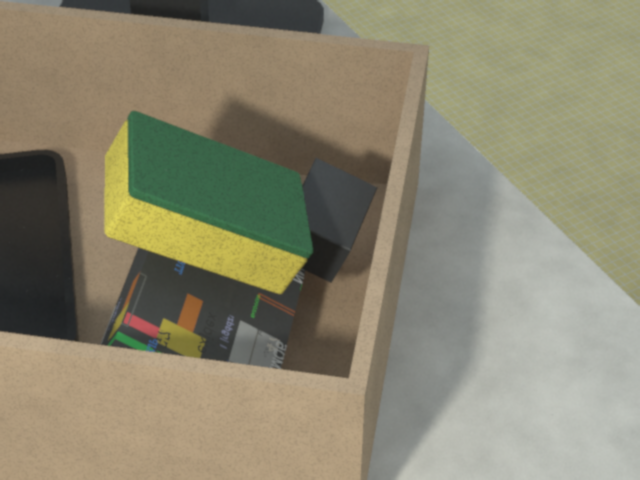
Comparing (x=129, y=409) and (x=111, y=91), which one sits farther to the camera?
(x=111, y=91)

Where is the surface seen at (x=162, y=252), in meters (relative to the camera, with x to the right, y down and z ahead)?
(-0.086, 0.007, 0.707)

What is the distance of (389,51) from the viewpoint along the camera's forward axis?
846 mm

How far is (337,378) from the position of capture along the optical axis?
0.64 metres

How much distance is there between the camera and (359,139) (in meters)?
0.90

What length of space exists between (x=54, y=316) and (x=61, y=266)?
0.04 meters

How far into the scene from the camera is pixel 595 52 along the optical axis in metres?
2.66

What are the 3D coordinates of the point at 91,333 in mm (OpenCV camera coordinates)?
(-145, 59, 819)

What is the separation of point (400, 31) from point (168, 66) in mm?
1867

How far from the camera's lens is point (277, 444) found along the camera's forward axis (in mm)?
673

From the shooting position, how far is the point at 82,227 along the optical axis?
2.921 ft

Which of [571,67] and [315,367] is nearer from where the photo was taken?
[315,367]

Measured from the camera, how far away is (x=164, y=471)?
0.71 m

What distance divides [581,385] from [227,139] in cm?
30.5

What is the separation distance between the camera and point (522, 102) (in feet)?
8.31

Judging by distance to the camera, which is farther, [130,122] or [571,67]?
[571,67]

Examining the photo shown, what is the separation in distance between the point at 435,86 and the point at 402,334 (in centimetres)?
179.0

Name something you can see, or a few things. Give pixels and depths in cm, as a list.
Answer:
- block [333, 216]: 78.1 cm
